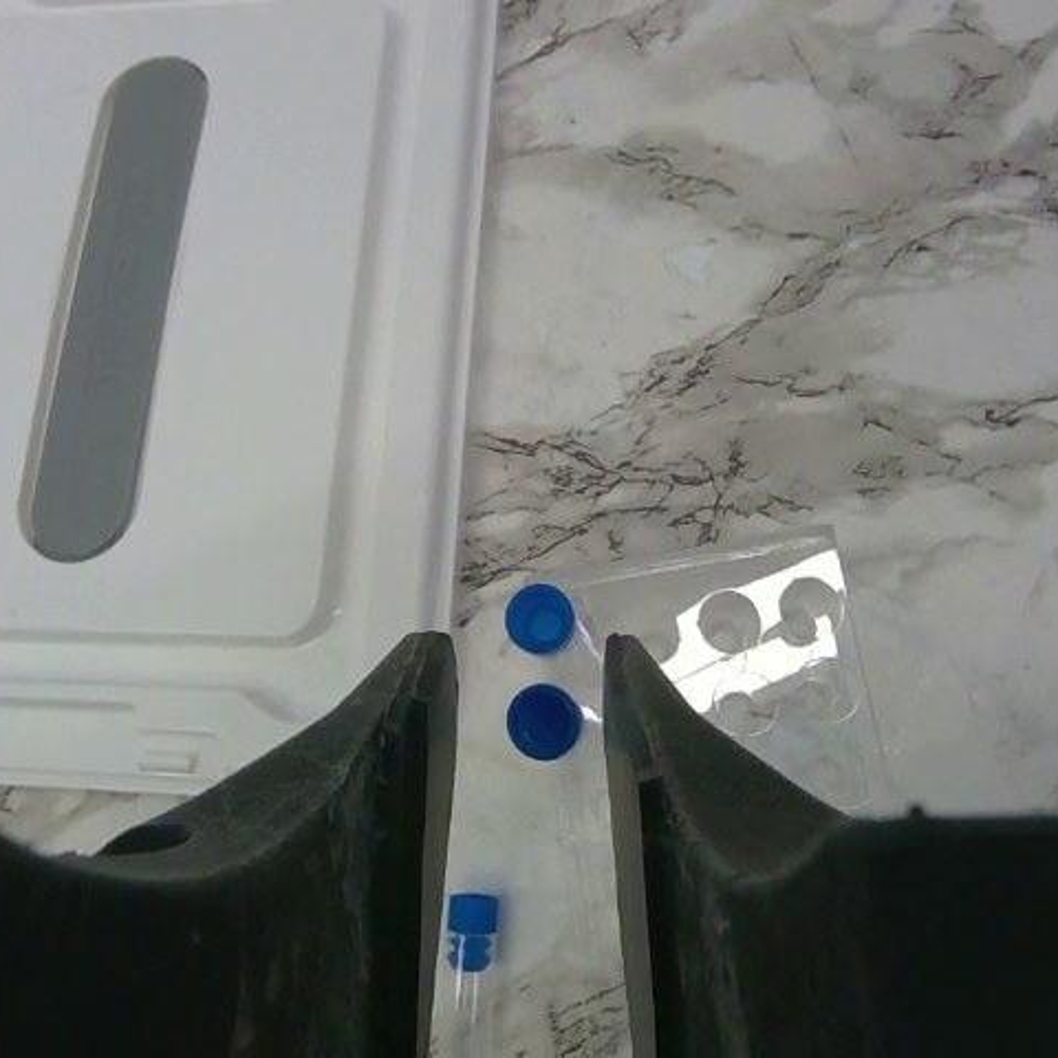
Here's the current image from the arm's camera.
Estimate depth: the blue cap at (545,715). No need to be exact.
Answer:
7 inches
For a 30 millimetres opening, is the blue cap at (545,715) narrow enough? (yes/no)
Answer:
yes
